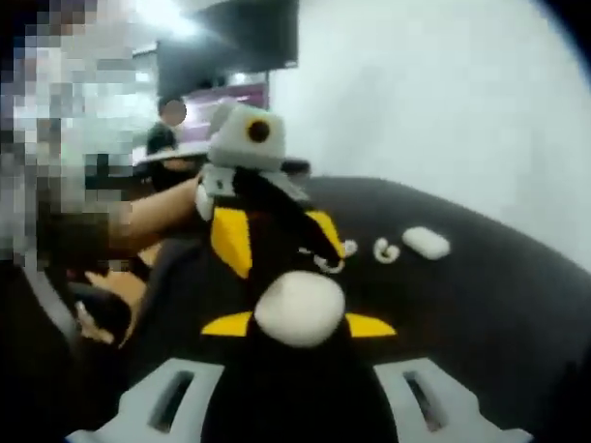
### From where the camera is, is point <292, 331> the more distant one compared to point <428, 130>? (Y/N)
N

### Which of point <392, 103> and point <336, 202> is at the front, depth-wise?
point <336, 202>

### distance camera point <420, 288>
about 0.151 m

### Is point <235, 68> or is point <423, 302> the farther one from the camera?
point <235, 68>

### Quick check: how far is point <392, 103> from point <420, 288>?
about 0.754 m

